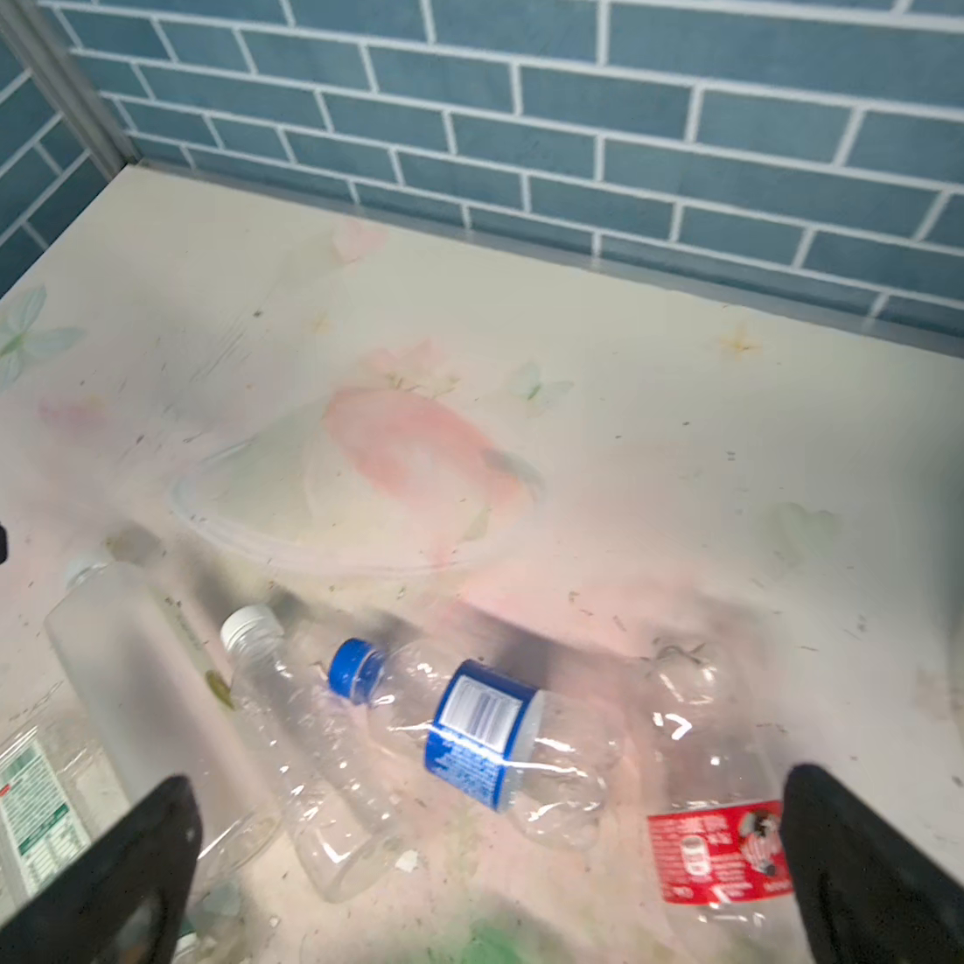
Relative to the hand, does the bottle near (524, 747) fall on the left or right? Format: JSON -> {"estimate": "right"}
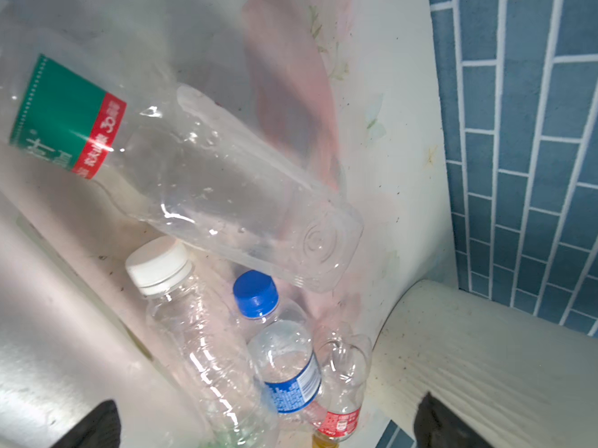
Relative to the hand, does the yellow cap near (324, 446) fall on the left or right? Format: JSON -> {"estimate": "right"}
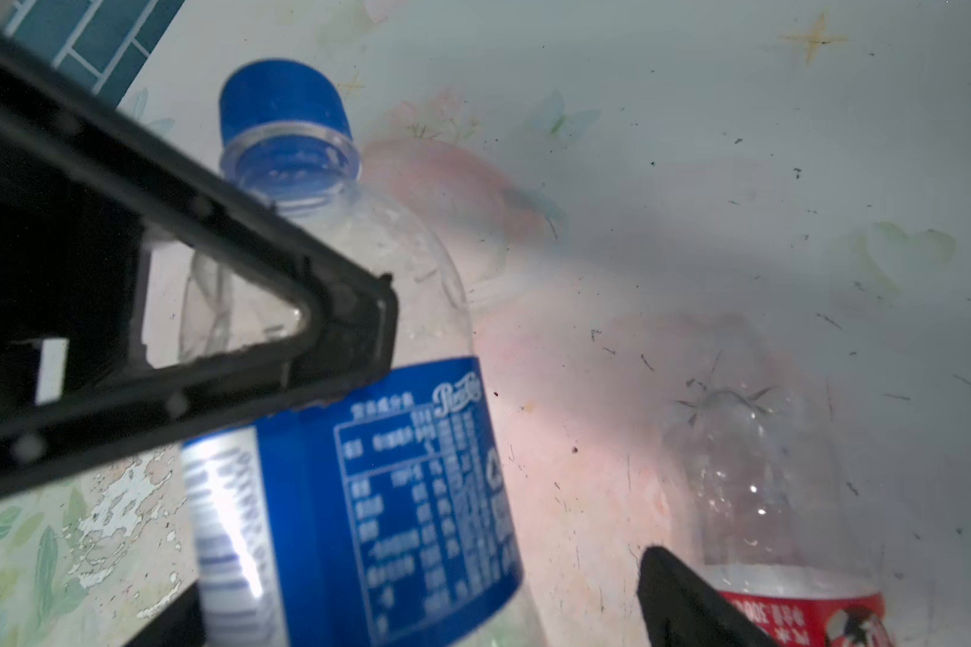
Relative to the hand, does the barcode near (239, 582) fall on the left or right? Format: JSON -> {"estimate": "left"}
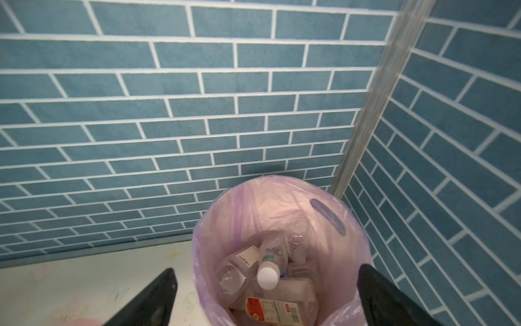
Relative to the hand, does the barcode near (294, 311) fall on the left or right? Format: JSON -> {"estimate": "right"}
